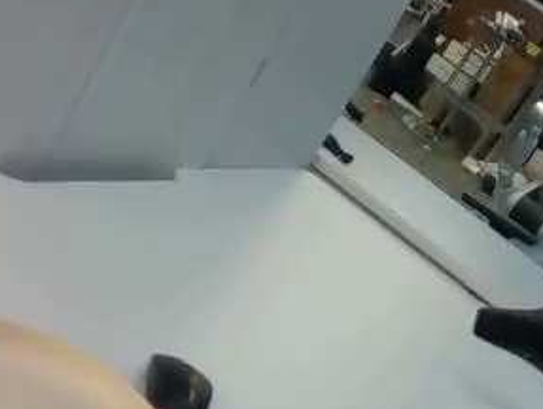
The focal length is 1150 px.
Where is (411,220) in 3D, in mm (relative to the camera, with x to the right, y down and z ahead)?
(229, 25, 1887)

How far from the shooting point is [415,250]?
71.65 inches

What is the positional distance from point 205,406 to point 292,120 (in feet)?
2.808

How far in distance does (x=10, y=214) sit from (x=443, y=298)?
2.512 ft

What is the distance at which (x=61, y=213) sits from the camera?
1.198 metres

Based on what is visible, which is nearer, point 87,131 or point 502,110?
point 87,131

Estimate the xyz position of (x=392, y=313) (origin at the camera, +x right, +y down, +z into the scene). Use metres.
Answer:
(0.158, 0.142, 1.495)

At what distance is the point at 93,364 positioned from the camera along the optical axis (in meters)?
0.897

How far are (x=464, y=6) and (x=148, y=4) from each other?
12.786 feet

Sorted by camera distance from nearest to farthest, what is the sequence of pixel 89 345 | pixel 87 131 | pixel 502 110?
pixel 89 345 < pixel 87 131 < pixel 502 110

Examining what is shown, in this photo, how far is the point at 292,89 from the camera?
1693mm

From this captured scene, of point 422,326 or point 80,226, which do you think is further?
point 422,326

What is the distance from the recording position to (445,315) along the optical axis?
63.35 inches

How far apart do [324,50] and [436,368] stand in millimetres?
539

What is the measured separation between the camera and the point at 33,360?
2.907 feet

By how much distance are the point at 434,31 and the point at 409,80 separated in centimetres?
27.2

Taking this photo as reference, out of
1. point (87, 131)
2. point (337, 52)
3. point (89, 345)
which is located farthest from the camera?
point (337, 52)

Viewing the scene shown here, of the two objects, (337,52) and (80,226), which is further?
(337,52)

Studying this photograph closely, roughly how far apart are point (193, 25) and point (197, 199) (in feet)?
0.771

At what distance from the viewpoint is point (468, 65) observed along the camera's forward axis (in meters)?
4.868

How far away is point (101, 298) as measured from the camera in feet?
3.497

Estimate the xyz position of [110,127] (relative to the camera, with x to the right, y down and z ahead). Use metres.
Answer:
(-0.181, -0.085, 1.347)

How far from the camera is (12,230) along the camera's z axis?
3.583 ft
